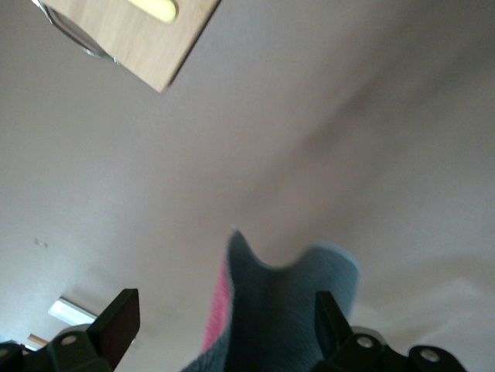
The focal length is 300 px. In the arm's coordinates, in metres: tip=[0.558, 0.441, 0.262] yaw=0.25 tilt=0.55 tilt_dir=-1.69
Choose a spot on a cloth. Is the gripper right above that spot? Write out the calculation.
Cloth: at (260, 327)
Going straight down, the gripper lands at: (229, 296)
Error right in the picture ≈ 0.017 m
Error up in the picture ≈ -0.018 m
Picture right, in the arm's axes = (cos(yaw), sin(yaw)) = (cos(0.25), sin(0.25)) = (0.969, 0.247)
Picture up, in the arm's axes = (-sin(yaw), cos(yaw)) = (-0.247, 0.969)
Move = error right × picture right + error up × picture up = 0.017 × (0.969, 0.247) + (-0.018) × (-0.247, 0.969) = (0.021, -0.013) m
New position = tip + move = (0.558, 0.441) + (0.021, -0.013) = (0.579, 0.428) m
Distance to move = √(0.021² + (-0.013)²) = 0.025 m
Lined up (within 0.02 m)? 0.025 ≥ 0.02, so no
